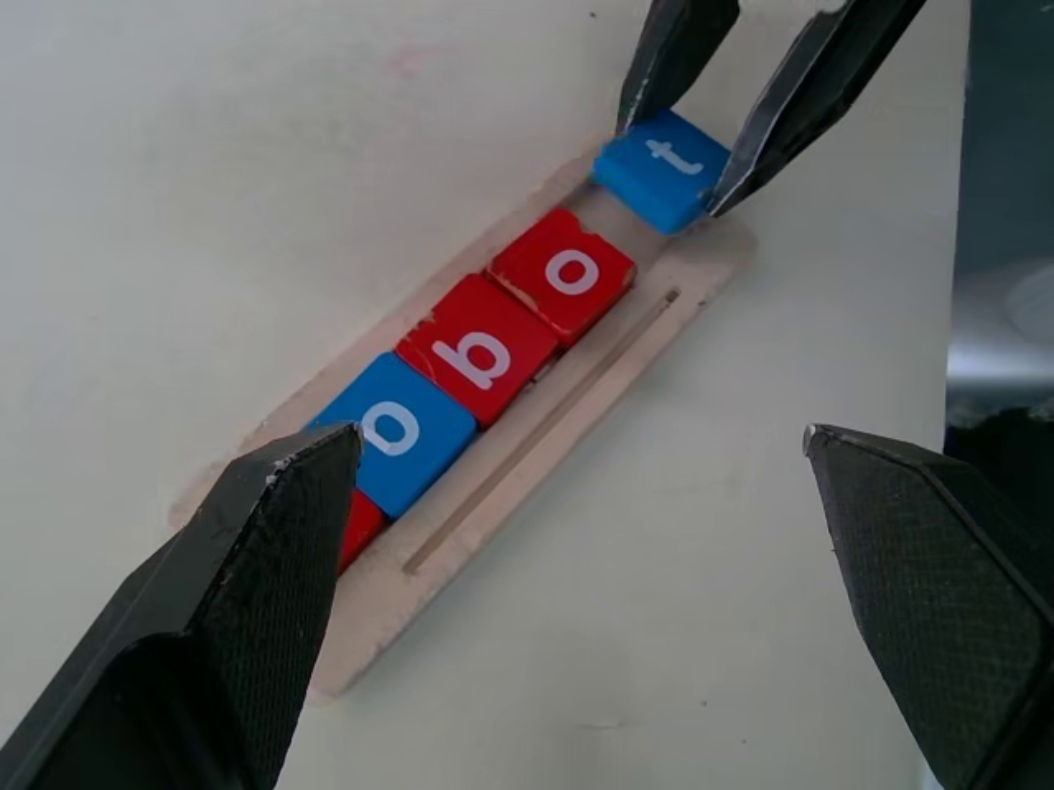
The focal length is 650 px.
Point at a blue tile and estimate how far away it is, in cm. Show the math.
Location: (419, 428)
Opposite edges: (349, 385), (438, 474)
Apparent span = √((438 − 349)² + (474 − 385)²) = 126 px
Physical span ≈ 3.1 cm
Depth = focal length × physical span / apparent span = 650 × 3.1 / 126 = 16.0 cm
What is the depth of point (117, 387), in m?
0.158
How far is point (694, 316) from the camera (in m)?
0.181
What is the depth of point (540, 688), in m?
0.142
